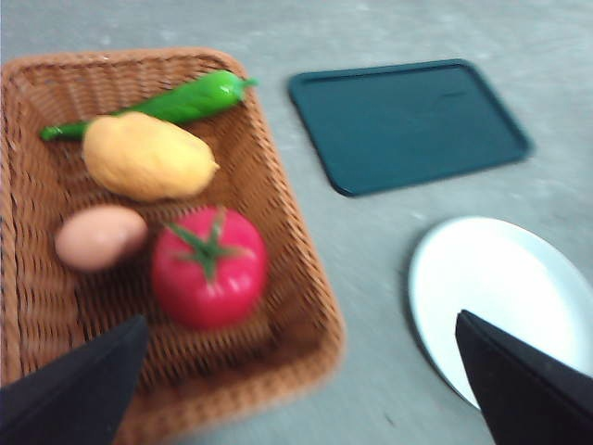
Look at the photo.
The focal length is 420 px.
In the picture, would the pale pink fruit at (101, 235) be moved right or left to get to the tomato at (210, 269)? right
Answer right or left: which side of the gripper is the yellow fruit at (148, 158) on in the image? left
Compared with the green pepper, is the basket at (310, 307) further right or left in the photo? right
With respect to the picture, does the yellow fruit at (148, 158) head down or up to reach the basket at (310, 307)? down
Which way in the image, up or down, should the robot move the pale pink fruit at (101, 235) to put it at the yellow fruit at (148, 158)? up
